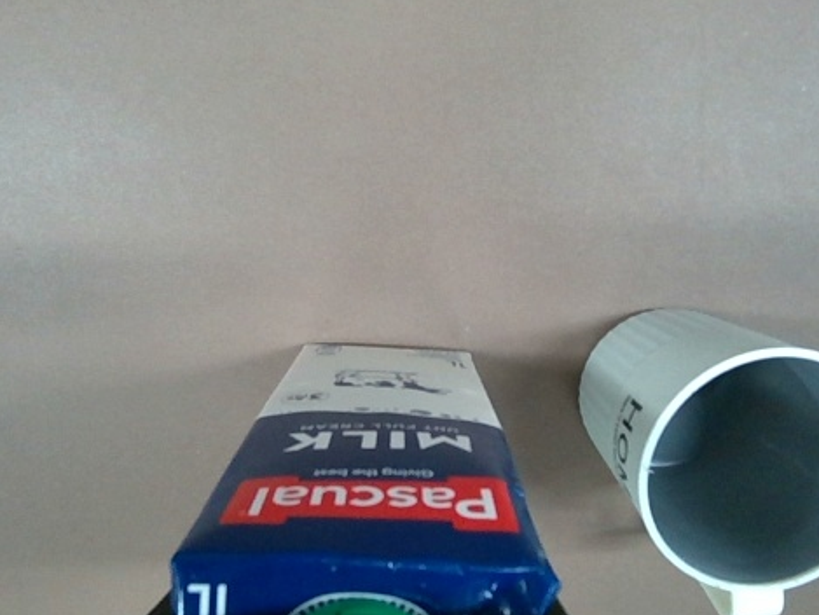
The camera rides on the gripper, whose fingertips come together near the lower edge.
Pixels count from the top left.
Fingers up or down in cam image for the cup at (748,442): up
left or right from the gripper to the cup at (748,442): right
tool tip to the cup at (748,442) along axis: 12 cm
